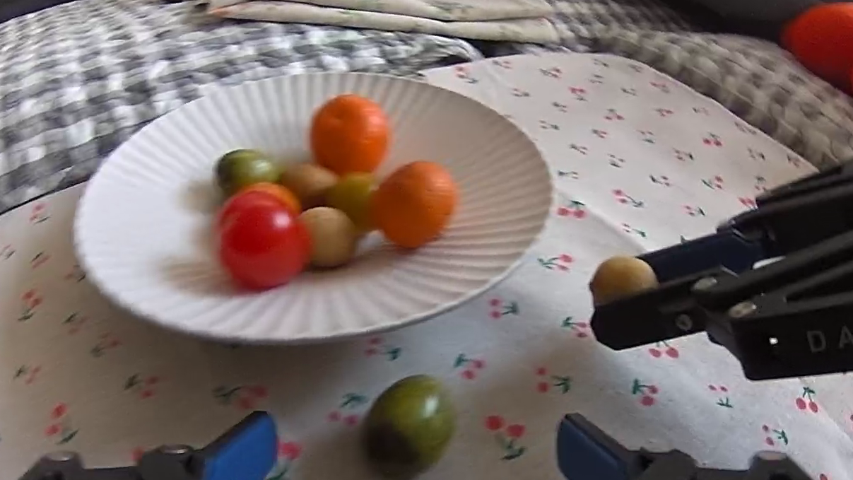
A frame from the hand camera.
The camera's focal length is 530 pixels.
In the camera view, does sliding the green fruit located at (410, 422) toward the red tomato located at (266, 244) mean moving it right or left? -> left
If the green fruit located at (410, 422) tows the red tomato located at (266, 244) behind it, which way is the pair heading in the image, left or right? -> right
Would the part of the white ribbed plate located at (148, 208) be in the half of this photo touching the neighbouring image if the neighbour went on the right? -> no
